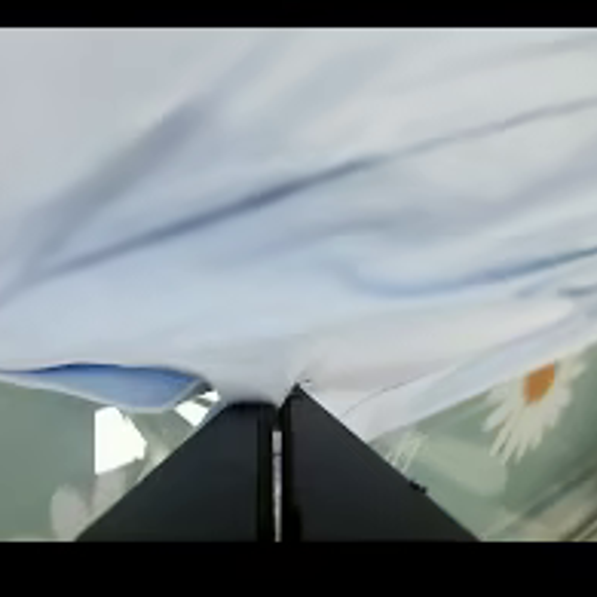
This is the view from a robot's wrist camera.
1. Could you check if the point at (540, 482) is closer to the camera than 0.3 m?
No.
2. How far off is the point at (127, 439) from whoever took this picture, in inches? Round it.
11 in.
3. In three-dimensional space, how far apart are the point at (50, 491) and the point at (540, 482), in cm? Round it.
40 cm.
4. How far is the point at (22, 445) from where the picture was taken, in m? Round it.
0.25 m.
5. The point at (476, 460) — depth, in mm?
476 mm.
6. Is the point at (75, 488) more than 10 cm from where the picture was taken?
Yes.
